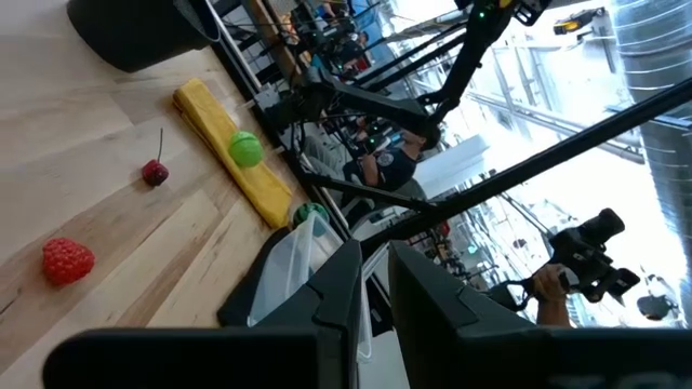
1. Position of the green ball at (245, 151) w.r.t. the fingertips, camera axes x right, y down, z forward, in millimetres.
(-155, -84, 387)
